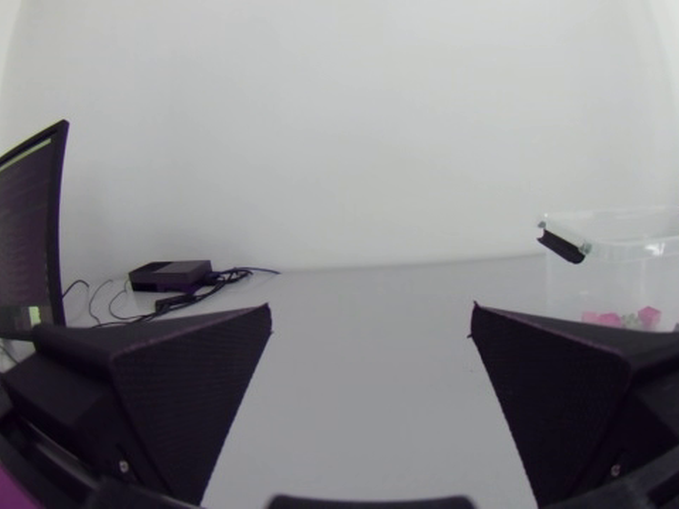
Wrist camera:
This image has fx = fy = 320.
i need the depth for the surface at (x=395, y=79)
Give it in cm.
68.6cm.

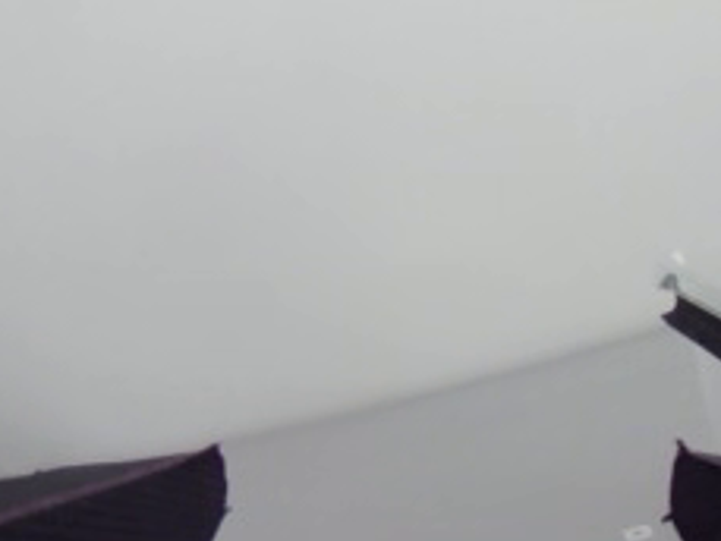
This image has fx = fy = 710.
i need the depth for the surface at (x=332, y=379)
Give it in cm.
80.8cm.

